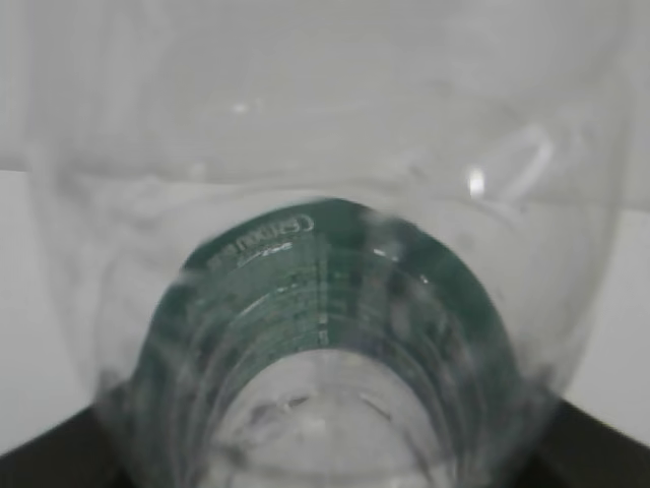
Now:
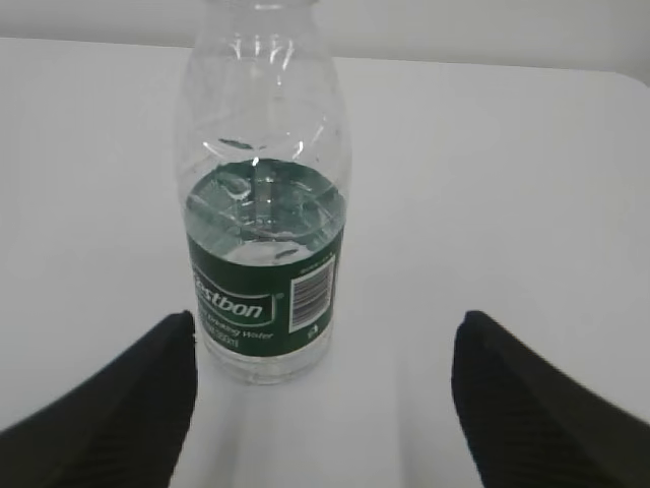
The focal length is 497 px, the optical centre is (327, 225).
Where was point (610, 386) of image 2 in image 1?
out of view
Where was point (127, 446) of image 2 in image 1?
on the gripper
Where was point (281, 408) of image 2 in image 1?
out of view
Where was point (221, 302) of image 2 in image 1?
out of view
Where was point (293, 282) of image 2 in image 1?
out of view
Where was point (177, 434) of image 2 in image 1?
on the gripper
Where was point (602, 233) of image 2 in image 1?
out of view
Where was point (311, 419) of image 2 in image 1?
out of view
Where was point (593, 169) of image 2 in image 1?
out of view
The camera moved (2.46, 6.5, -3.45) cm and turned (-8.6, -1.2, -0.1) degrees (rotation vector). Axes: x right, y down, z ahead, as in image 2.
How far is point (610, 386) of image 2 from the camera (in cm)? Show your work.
In image 1: out of view, so can't triangulate
Depth ≈ 22.5 cm
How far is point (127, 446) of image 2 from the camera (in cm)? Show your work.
In image 1: it moves with the camera, so can't triangulate
Depth ≈ 8.2 cm
